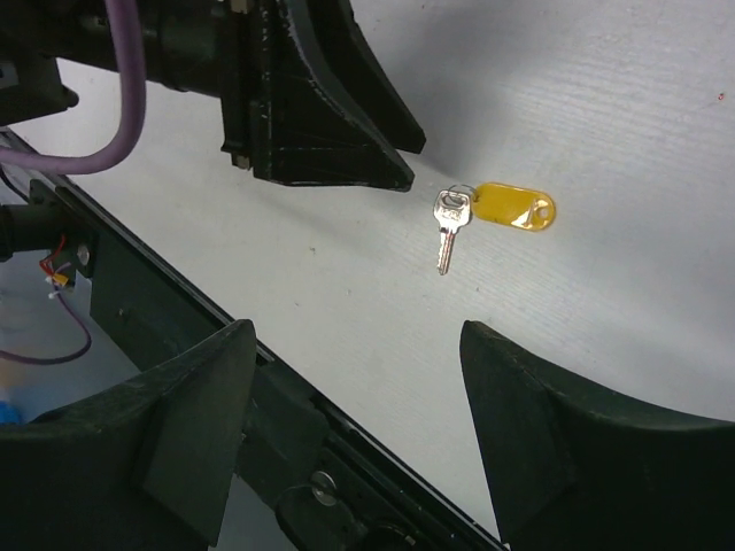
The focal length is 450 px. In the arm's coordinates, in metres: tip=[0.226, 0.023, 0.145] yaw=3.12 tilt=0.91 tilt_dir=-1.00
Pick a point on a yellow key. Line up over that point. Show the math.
Yellow key: pixel (526, 209)
Where the gripper would land: (505, 275)
Gap right in the picture ≈ 0.011 m
Gap up in the picture ≈ 0.039 m
Picture right, in the arm's axes = (cos(yaw), sin(yaw)) = (cos(3.12), sin(3.12)) = (-1.000, 0.022)
Picture up, in the arm's axes = (-sin(yaw), cos(yaw)) = (-0.022, -1.000)
Move = gap right * picture right + gap up * picture up = 0.011 * (-1.000, 0.022) + 0.039 * (-0.022, -1.000) = (-0.012, -0.039) m
Goal = tip + move = (0.226, 0.023) + (-0.012, -0.039) = (0.214, -0.016) m
Distance to move = sqrt((-0.012)^2 + (-0.039)^2) = 0.041 m
Lined up to begin with (within 0.02 m)? 0.041 >= 0.02, so no
